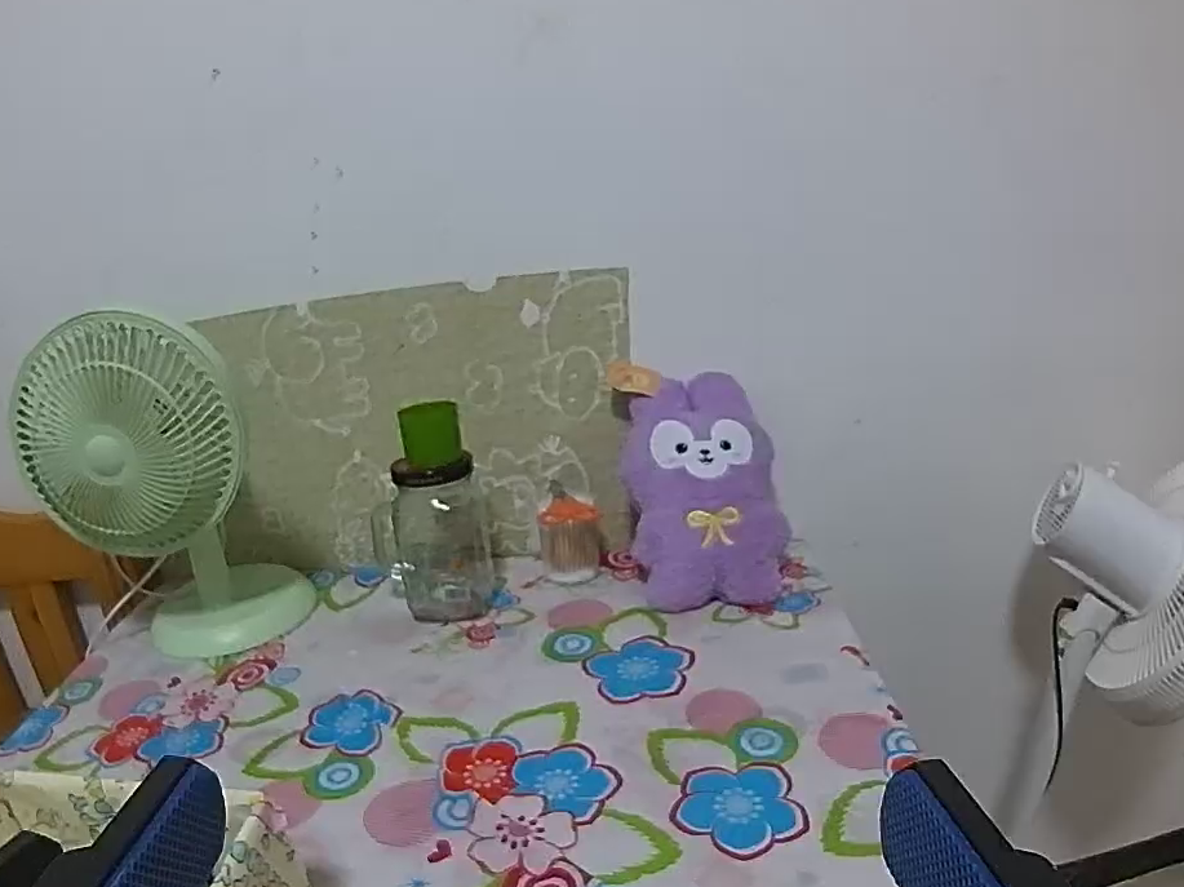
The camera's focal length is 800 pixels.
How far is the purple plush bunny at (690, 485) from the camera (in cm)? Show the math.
Real size ≈ 13.0 cm
Edge pixels: (626, 494), (772, 475)
Apparent size = √((772 - 626)² + (494 - 475)²) = 147 px
Distance from the camera = focal length × real size / apparent size = 800 × 13.0 / 147 = 70.7 cm
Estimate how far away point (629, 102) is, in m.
0.653
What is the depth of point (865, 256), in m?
0.694
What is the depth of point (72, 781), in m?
0.346
